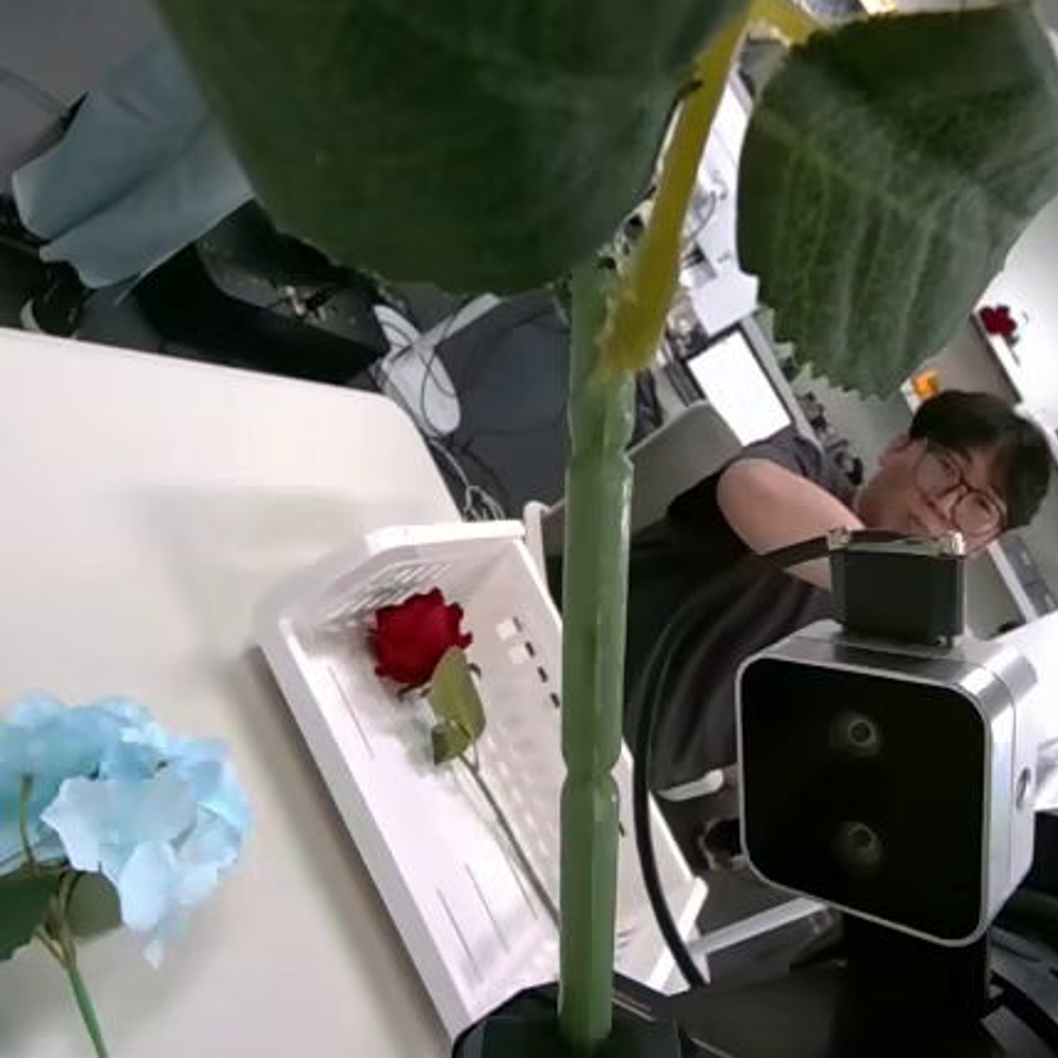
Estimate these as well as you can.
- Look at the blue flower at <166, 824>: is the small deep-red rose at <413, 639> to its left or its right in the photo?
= right
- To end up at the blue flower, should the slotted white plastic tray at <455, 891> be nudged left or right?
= left
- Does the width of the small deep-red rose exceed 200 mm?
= No
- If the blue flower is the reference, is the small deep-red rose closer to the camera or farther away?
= farther
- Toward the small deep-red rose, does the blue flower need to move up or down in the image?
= up
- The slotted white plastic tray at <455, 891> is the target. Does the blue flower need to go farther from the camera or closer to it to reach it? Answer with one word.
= farther
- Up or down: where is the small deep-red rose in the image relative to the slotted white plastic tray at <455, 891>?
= up
